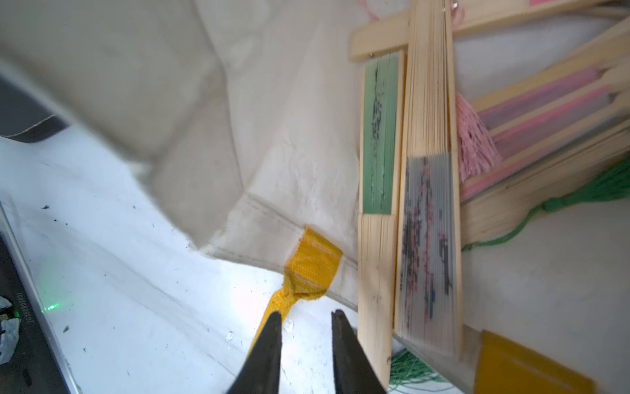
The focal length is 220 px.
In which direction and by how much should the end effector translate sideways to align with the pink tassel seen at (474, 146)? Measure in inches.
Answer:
right by 3.8in
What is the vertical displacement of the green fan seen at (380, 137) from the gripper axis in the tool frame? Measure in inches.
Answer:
up by 2.3in
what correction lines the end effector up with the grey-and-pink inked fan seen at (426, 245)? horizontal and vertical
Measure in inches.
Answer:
right by 2.4in, up by 0.6in
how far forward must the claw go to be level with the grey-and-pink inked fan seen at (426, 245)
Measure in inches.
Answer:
1.2in
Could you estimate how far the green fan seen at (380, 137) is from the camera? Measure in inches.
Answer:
5.3in
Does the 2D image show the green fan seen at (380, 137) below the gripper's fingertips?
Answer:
no
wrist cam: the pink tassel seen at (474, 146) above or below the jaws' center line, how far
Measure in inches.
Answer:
up by 2.2in
